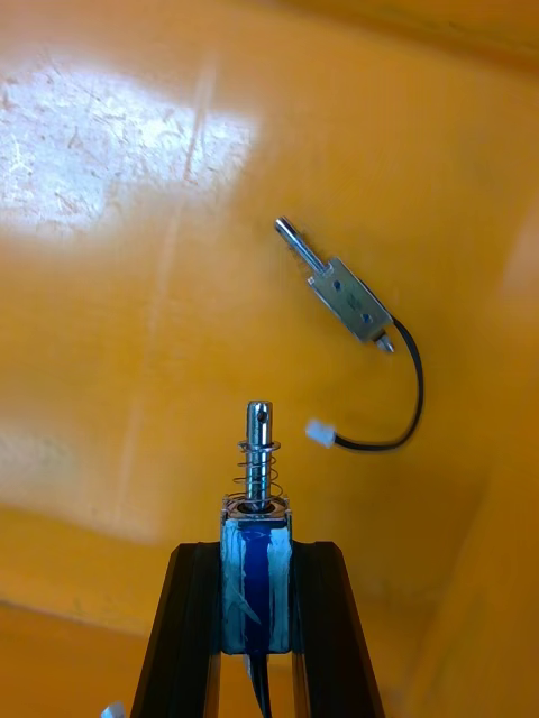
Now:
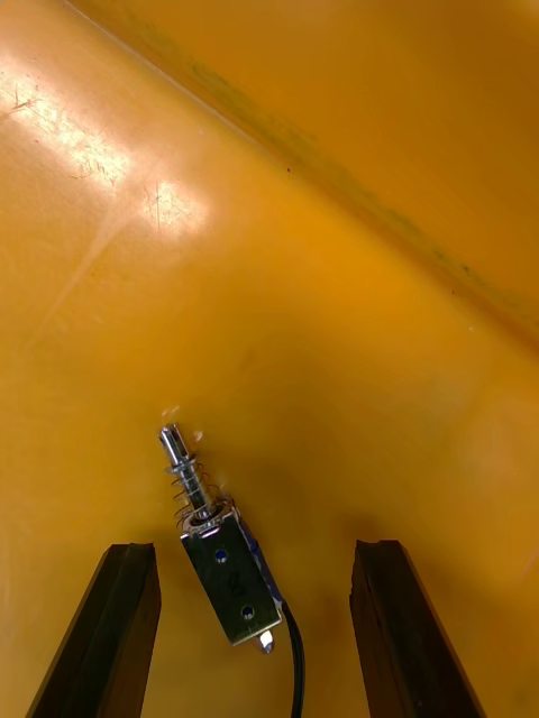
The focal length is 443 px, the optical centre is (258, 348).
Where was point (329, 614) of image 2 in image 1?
[431, 327]
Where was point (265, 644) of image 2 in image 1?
[388, 346]
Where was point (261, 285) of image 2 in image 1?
[308, 106]
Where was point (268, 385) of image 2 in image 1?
[336, 175]
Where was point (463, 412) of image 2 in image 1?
[490, 145]
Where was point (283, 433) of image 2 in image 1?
[357, 206]
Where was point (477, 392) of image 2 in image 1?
[498, 125]
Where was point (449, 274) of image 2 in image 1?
[444, 38]
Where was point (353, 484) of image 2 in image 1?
[419, 227]
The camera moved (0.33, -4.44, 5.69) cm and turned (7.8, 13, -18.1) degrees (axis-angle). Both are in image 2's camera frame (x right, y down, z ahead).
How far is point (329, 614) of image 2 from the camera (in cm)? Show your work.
Same point in image 1: (431, 327)
Lens distortion: small
Without the rotation = (431, 327) rotated by (-7.8, -13, 18.1) degrees = (314, 423)
Shift in y = 423 - 614 = -191 px
Pixels from centre = 423 - 348 = 75 px
Depth = (focal length * move down - pixels from centre * move ahead) / shift = (443 * (-4.44) - 75 * 5.69) / (-191) = (-1966.92 - 426.75) / (-191) = -2393.67 / (-191) = 12.5 cm
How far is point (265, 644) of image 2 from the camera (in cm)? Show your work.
Same point in image 1: (388, 346)
Lens distortion: small
Without the rotation = (388, 346) rotated by (-7.8, -13, 18.1) degrees = (271, 429)
Shift in y = 429 - 644 = -215 px
Pixels from centre = 429 - 348 = 81 px
Depth = (focal length * move down - pixels from centre * move ahead) / shift = (443 * (-4.44) - 81 * 5.69) / (-215) = (-1966.92 - 460.89) / (-215) = -2427.81 / (-215) = 11.3 cm
